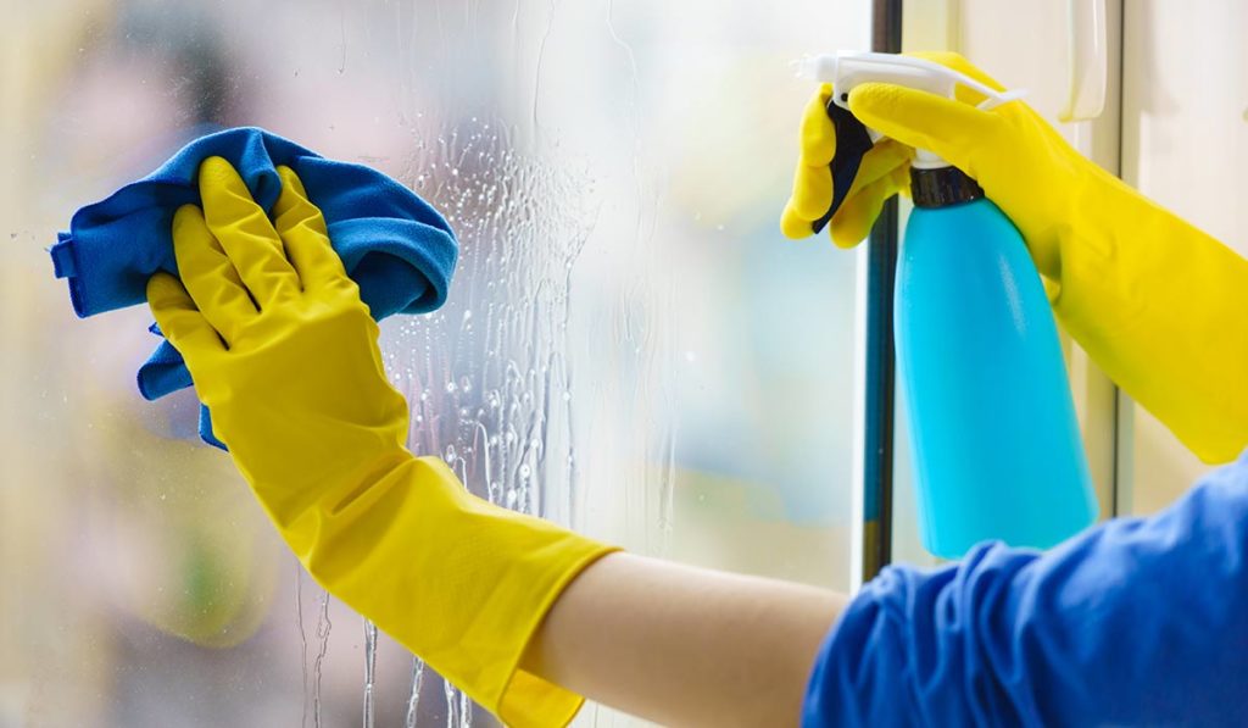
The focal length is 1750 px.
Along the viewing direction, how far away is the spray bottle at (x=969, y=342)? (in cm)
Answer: Roughly 91.6 centimeters
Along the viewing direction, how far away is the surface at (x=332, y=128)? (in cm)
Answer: Roughly 96.0 centimeters
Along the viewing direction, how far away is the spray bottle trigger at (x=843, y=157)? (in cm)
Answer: Roughly 95.2 centimeters
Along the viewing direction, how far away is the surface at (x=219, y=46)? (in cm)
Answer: Roughly 92.5 centimeters
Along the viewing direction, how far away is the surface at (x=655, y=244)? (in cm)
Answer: Roughly 110.1 centimeters
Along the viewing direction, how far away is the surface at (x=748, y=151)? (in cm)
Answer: Roughly 114.3 centimeters
